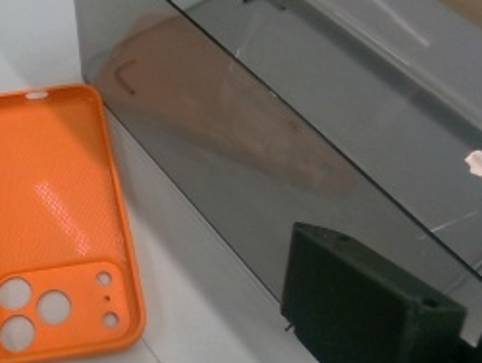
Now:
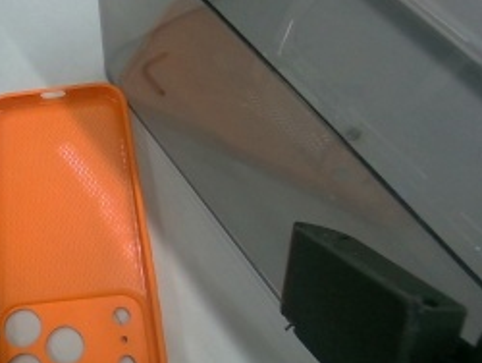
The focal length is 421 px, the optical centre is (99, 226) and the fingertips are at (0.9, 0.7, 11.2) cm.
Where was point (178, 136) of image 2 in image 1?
[148, 124]
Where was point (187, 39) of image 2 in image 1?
[153, 49]
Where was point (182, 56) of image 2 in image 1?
[149, 63]
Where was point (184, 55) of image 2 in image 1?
[150, 61]
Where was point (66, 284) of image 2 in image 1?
[53, 254]
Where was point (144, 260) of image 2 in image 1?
[123, 232]
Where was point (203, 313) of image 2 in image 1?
[176, 275]
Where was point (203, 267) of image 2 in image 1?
[175, 237]
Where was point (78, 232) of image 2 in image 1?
[63, 211]
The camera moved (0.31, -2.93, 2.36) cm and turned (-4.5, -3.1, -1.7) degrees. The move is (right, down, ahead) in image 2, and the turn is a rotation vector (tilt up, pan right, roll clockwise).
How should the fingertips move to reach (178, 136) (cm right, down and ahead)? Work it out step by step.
In image 1: (148, 124)
Lens distortion: small
Without the rotation = (148, 124) rotated by (4.5, 3.1, 1.7) degrees = (176, 89)
Shift in y = 89 − 136 = -47 px
Pixels from centre = 89 − 226 = -137 px
Depth = (focal length × move down − pixels from centre × move ahead) / shift = (421 × (-2.93) − (-137) × 2.36) / (-47) = (-1233.53 − (-323.32)) / (-47) = -910.21 / (-47) = 19.4 cm
Right of the camera = (x − centre x) × depth / focal length = (178 − 99) × 19.4 / 421 = 3.6 cm
Down from the camera = (y − centre y) × depth / focal length = (136 − 226) × 19.4 / 421 = -4.1 cm
From the fingertips = (right, down, depth) − fingertips = (3.6, -4.1, 19.4) − (0.9, 0.7, 11.2) = (2.7, -4.8, 8.2) cm
Between the fingers? no
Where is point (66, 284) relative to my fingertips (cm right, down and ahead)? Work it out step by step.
In image 1: (53, 254)
Lens distortion: small
Without the rotation = (53, 254) rotated by (4.5, 3.1, 1.7) degrees = (76, 220)
Shift in y = 220 − 284 = -64 px
Pixels from centre = 220 − 226 = -6 px
Depth = (focal length × move down − pixels from centre × move ahead) / shift = (421 × (-2.93) − (-6) × 2.36) / (-64) = (-1233.53 − (-14.16)) / (-64) = -1219.37 / (-64) = 19.1 cm
Right of the camera = (x − centre x) × depth / focal length = (66 − 99) × 19.1 / 421 = -1.5 cm
Down from the camera = (y − centre y) × depth / focal length = (284 − 226) × 19.1 / 421 = 2.6 cm
From the fingertips = (right, down, depth) − fingertips = (-1.5, 2.6, 19.1) − (0.9, 0.7, 11.2) = (-2.4, 1.9, 7.9) cm
Between the fingers? no
